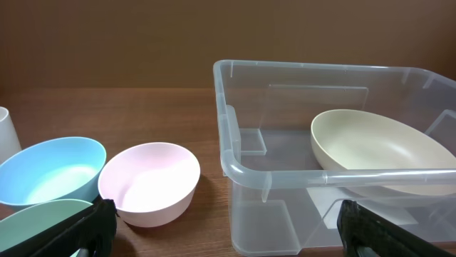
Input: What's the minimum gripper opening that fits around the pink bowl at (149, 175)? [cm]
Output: 11.3cm
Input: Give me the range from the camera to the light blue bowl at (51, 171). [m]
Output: 0.327m
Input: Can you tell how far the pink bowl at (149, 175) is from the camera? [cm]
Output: 33.0cm
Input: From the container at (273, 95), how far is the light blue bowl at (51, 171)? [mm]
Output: 362mm
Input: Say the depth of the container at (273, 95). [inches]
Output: 16.1in
